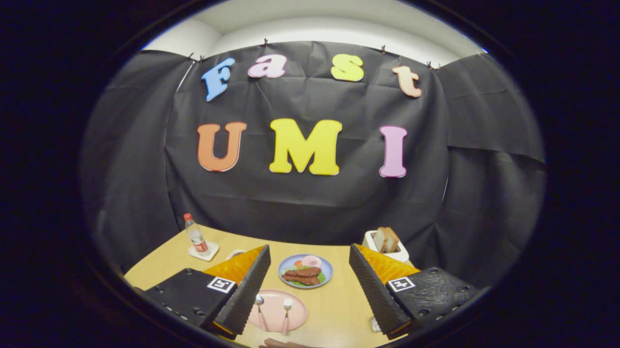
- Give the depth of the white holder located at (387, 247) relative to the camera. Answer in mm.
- 423 mm or so.
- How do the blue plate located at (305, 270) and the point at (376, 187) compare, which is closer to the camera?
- The blue plate located at (305, 270) is in front.
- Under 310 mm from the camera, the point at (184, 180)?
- No
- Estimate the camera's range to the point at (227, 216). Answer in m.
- Somewhere near 0.792 m.
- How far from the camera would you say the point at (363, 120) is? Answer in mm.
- Estimated at 757 mm.
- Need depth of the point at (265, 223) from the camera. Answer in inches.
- About 31.3 in from the camera.
